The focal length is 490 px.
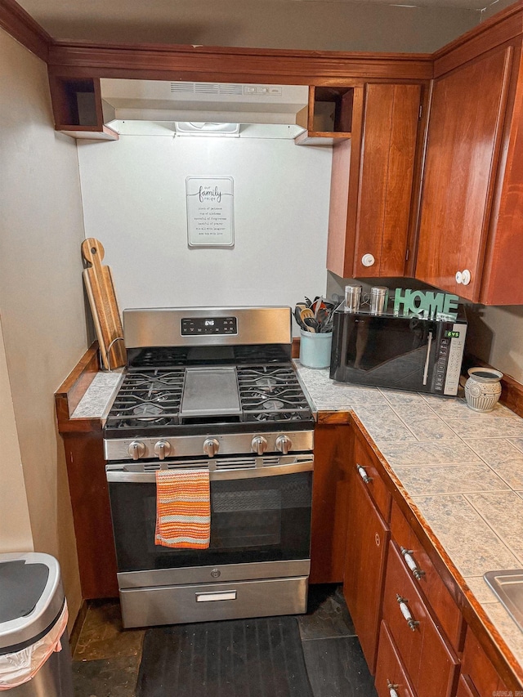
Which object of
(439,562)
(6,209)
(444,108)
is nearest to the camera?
(439,562)

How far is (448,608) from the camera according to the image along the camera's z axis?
1041 mm

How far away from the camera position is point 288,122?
1.91 metres

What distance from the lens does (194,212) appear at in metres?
2.13

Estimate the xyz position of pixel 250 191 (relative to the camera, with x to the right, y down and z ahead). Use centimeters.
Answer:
(-5, -68, 214)

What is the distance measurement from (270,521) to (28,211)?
1.31 m

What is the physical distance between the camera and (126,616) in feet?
6.03

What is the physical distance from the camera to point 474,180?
1480 millimetres

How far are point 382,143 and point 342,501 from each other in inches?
52.2

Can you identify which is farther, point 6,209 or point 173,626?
point 173,626

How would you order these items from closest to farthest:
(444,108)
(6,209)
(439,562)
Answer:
(439,562) < (6,209) < (444,108)

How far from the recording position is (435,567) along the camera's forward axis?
1.09 m

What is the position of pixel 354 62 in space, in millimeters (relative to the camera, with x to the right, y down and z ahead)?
(327, -1009, 1739)

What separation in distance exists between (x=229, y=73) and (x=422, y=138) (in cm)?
73

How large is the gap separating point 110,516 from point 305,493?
2.34ft

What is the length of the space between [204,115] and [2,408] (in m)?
1.24

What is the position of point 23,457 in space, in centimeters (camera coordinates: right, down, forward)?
(-67, 31, 138)

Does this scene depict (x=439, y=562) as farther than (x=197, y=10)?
No

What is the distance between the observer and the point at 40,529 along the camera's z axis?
1.51 m

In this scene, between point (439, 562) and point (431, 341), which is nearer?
point (439, 562)

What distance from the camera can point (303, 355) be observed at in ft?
7.12

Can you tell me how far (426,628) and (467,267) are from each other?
3.32ft

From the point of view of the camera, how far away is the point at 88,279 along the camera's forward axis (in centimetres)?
203
